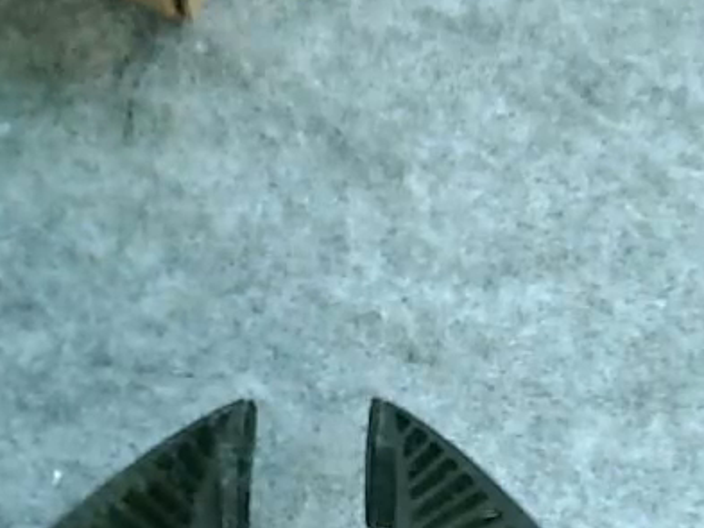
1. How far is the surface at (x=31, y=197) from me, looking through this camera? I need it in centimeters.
The camera is 13.0 cm from the surface at (x=31, y=197).
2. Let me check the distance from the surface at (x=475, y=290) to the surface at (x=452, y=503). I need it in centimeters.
It comes to 4.6 cm.
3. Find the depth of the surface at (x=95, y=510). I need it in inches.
The depth is 3.7 in.
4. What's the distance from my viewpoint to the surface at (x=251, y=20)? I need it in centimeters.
About 14.0 cm.
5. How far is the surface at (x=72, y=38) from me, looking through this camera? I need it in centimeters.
13.4 cm or so.
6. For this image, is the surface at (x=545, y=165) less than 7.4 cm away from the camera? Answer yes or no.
No.
